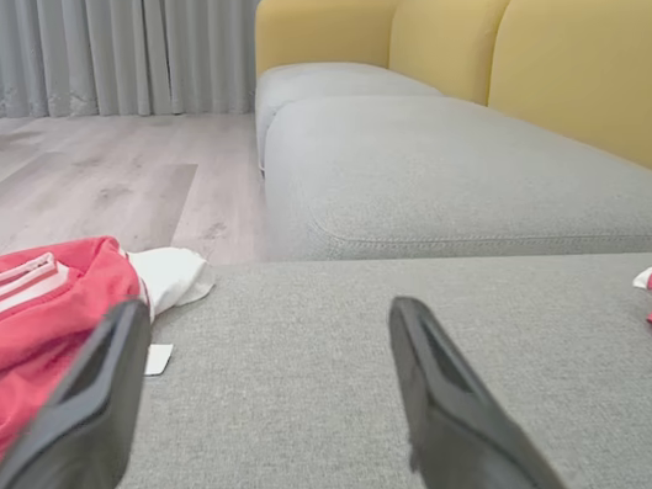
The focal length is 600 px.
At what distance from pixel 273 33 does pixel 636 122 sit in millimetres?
2095

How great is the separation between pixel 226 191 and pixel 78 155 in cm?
93.5

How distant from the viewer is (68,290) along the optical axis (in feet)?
1.121

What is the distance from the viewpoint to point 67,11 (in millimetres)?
3428

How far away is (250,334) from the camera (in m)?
0.370

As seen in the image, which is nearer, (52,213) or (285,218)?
(285,218)

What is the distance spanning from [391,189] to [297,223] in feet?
0.418

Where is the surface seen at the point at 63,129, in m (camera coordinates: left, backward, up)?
(1.429, -3.186, 0.627)

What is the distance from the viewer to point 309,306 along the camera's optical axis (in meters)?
0.410

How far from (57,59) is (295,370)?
374.6 cm

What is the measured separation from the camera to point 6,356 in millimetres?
287

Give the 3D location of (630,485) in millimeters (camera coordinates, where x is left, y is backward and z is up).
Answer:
(-128, -258, -102)

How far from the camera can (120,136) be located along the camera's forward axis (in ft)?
9.800

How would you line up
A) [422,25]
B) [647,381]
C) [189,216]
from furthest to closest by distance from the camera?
[422,25] > [189,216] > [647,381]

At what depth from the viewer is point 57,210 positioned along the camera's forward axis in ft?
6.104

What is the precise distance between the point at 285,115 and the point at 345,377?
1265mm

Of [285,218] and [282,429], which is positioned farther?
[285,218]

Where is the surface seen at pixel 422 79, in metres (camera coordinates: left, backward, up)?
(-0.347, -2.281, 0.604)

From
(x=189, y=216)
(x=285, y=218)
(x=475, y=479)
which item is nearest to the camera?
(x=475, y=479)

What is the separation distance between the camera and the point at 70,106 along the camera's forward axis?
361.4 centimetres

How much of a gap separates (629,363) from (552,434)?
0.281 feet

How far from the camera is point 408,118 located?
1.220 m

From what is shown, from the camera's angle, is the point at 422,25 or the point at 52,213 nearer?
the point at 52,213
